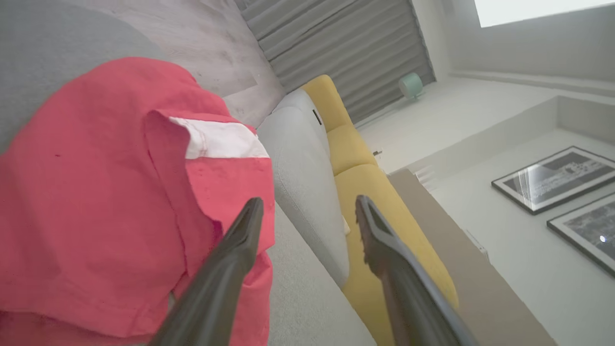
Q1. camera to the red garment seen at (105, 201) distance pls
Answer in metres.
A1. 0.158

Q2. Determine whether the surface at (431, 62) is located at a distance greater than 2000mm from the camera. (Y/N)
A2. Y

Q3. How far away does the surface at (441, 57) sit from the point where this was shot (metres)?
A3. 3.363

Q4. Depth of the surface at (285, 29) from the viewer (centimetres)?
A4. 324.3

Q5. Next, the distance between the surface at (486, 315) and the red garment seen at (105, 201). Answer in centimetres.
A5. 122.8

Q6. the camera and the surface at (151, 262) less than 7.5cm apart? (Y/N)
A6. N

